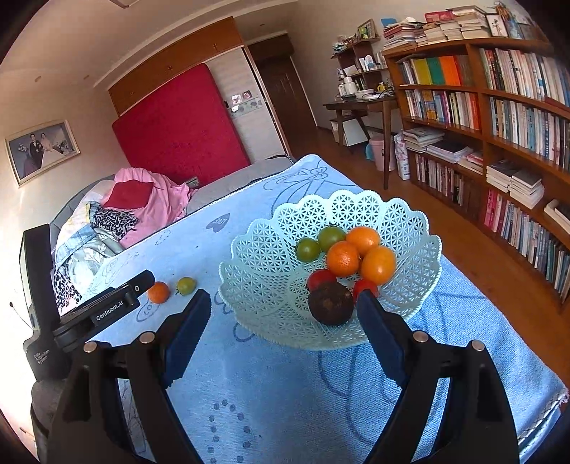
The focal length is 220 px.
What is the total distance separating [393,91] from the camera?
138.7 centimetres

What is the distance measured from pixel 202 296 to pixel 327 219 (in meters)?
0.217

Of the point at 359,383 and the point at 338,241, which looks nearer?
the point at 359,383

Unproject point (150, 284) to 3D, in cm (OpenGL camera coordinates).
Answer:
(-14.1, -5.5, -19.5)

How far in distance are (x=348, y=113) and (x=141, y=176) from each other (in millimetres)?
2557

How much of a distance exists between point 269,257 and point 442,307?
0.204 meters

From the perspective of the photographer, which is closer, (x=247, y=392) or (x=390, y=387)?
(x=390, y=387)

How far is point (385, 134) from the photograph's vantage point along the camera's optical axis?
146.6 centimetres

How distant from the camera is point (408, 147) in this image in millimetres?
1450

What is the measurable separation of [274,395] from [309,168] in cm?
49.9

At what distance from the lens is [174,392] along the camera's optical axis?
0.177 m

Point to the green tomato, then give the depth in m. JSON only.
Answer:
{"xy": [186, 285], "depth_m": 0.306}

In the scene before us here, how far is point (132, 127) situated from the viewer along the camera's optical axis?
98.99 inches

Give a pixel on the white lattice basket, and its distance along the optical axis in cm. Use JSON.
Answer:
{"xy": [270, 243], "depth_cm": 27.9}

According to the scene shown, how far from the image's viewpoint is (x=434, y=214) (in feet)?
4.059

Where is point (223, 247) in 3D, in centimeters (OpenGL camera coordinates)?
(-10.9, -2.7, -38.3)

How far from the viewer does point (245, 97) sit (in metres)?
2.885

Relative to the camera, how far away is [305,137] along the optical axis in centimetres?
445.6

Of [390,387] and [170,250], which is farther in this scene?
[170,250]
